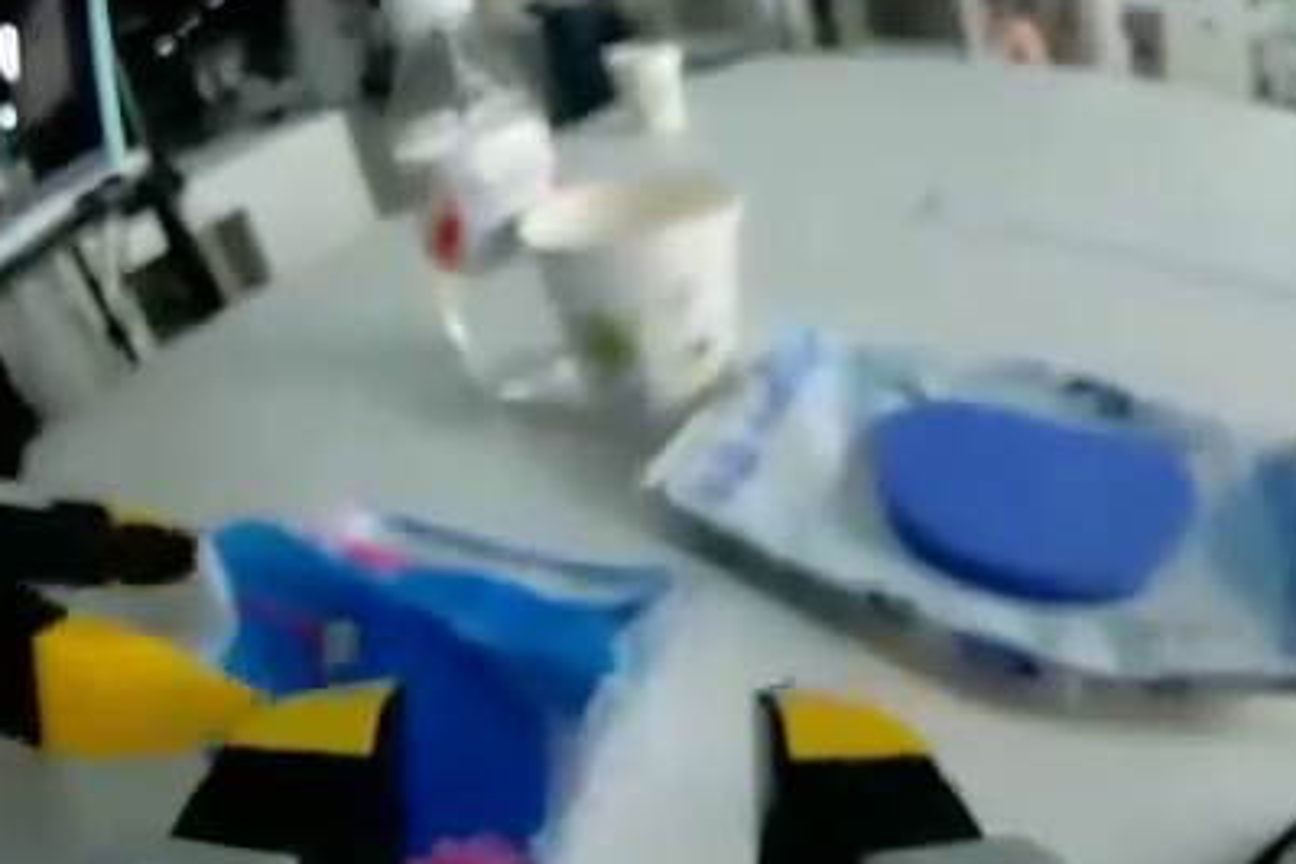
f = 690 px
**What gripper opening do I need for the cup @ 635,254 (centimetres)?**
5.8

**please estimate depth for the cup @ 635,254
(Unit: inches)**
7.9

